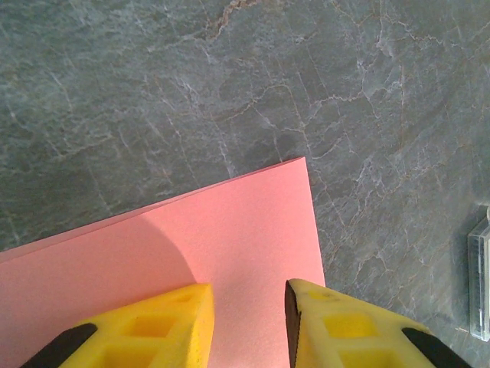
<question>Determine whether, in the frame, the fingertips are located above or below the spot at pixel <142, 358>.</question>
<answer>The fingertips appear above the spot at pixel <142, 358> in the frame.</answer>
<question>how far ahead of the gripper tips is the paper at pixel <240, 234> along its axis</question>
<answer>13 mm more.</answer>
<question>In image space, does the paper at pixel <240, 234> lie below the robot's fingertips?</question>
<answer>No.</answer>
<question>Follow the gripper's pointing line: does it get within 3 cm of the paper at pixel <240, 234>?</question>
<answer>Yes</answer>
